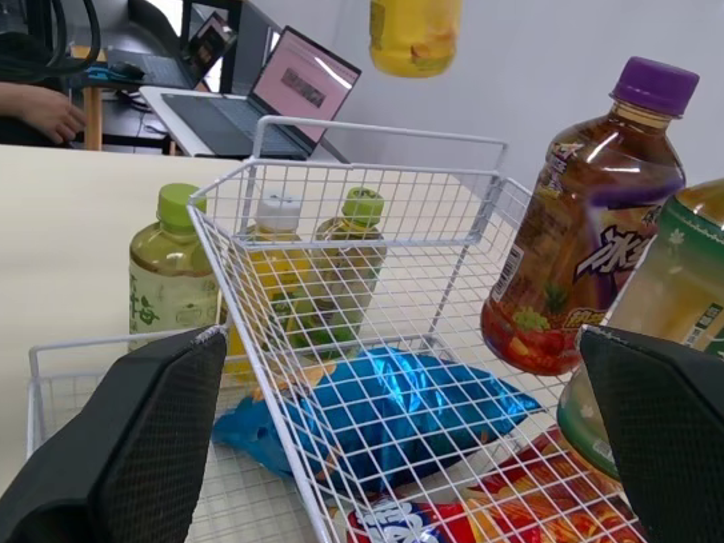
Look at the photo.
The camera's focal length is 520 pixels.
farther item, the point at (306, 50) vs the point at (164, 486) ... point at (306, 50)
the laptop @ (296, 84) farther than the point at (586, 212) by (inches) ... 39.5
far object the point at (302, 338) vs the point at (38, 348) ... point at (302, 338)
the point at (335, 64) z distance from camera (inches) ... 45.8
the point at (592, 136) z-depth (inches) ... 8.6
